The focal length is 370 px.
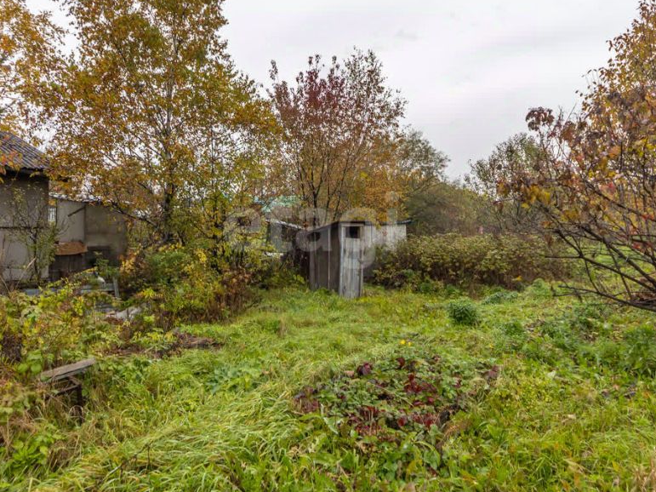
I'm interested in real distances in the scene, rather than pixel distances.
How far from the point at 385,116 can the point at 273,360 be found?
378 inches

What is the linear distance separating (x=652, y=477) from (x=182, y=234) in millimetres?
6835

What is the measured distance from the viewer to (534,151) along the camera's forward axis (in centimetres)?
403

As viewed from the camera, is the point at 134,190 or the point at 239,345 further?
the point at 134,190

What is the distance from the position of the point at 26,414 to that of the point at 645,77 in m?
8.98

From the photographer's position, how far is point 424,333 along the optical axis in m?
4.82

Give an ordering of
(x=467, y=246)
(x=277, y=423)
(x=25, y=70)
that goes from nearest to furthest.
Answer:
(x=277, y=423) → (x=25, y=70) → (x=467, y=246)

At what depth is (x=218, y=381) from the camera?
3280 millimetres

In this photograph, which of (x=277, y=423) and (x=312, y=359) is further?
(x=312, y=359)

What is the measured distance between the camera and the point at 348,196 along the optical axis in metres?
11.8

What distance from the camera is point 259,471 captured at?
82.5 inches

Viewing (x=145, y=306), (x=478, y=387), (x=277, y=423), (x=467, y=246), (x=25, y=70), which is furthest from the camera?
(x=467, y=246)

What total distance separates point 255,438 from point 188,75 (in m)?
6.88

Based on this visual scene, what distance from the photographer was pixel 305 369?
3.41 m

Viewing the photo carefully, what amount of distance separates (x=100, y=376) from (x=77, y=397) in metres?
0.19

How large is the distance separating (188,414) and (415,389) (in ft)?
5.67

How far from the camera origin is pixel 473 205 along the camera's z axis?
16.2m

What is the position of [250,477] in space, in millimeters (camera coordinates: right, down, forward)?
(-432, 1254, 2057)

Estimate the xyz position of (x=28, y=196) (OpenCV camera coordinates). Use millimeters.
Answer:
(-7133, -1207, 8408)

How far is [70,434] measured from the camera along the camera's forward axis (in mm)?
2301

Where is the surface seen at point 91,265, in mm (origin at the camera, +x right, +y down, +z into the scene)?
(-5920, 445, 8970)

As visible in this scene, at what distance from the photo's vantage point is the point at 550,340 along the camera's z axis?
416 centimetres

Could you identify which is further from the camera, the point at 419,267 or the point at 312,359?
the point at 419,267
